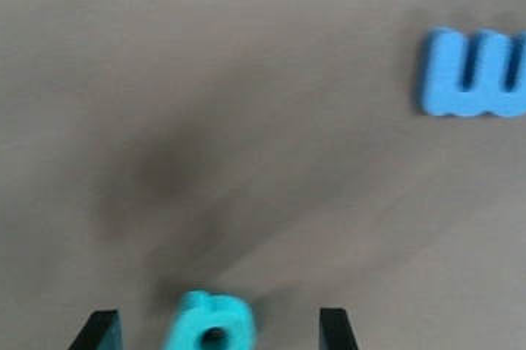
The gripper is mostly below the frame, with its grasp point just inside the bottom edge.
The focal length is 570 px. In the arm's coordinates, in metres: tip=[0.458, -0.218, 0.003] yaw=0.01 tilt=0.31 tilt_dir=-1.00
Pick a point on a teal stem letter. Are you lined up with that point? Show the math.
Teal stem letter: at (207, 337)
Going straight down, the gripper lands at: (218, 324)
Offset right in the picture ≈ -0.004 m
Offset up in the picture ≈ -0.009 m
Picture right, in the arm's axes = (cos(yaw), sin(yaw)) = (cos(0.01), sin(0.01)) = (1.000, 0.010)
Picture up, in the arm's axes = (-sin(yaw), cos(yaw)) = (-0.010, 1.000)
Move = offset right × picture right + offset up × picture up = -0.004 × (1.000, 0.010) + (-0.009) × (-0.010, 1.000) = (-0.004, -0.009) m
New position = tip + move = (0.458, -0.218) + (-0.004, -0.009) = (0.454, -0.227) m
Distance to move = √((-0.004)² + (-0.009)²) = 0.010 m
Lined up (within 0.02 m)? 0.010 < 0.02, so yes
